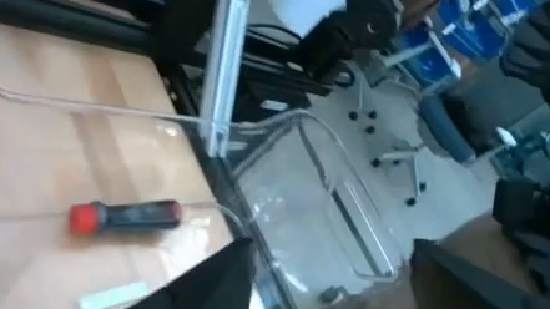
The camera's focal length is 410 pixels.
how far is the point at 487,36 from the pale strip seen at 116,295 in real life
413.1 cm

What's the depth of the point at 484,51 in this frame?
368.4 cm

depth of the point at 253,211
35.7 cm

